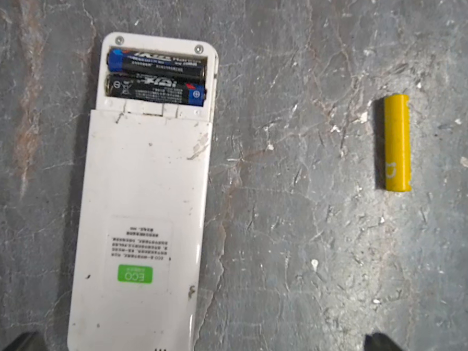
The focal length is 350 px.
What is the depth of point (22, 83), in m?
0.171
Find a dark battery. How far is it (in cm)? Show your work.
Position in the image: (151, 89)
Endpoints: (106, 83), (204, 94)
Size in the image = sqrt((204 - 106)**2 + (94 - 83)**2) = 99 px
True size ~ 4.5 cm
Depth = focal length * true size / size in the image = 350 * 4.5 / 99 = 15.9 cm
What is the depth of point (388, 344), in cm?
8.7
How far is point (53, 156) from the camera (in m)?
0.171
